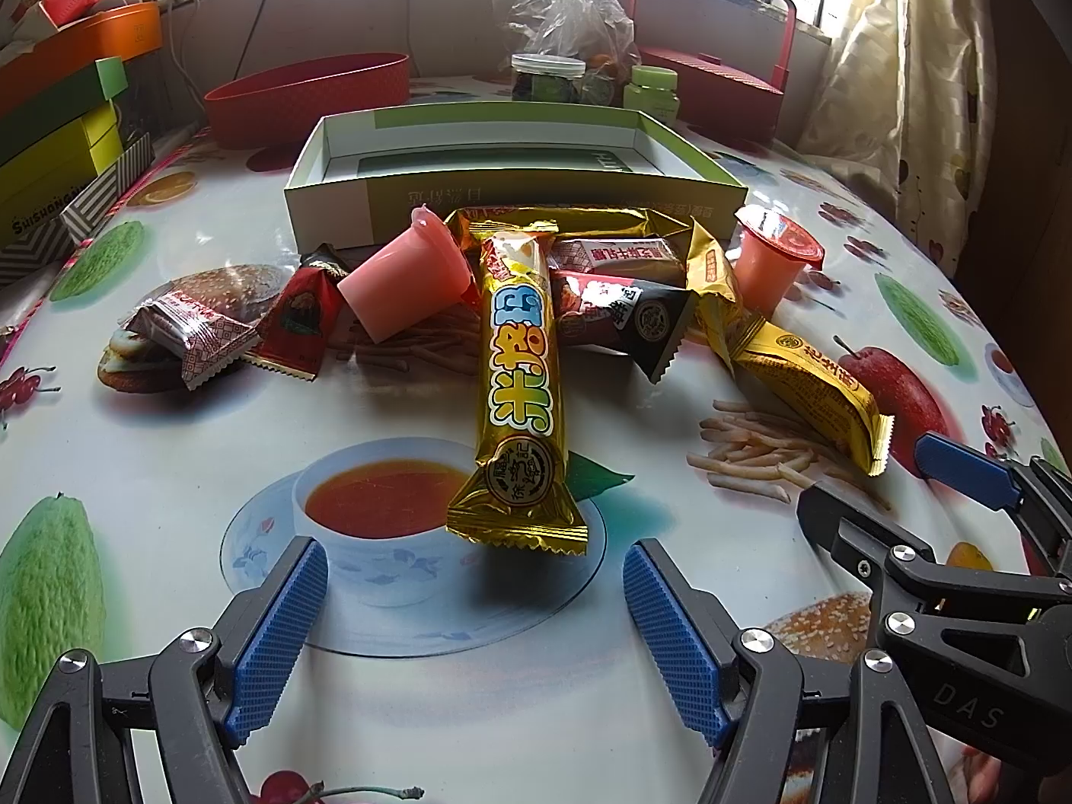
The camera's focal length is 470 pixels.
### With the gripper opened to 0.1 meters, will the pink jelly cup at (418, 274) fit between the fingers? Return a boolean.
true

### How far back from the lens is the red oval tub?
Close to 0.302 meters.

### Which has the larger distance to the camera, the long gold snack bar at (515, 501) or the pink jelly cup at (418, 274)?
The pink jelly cup.

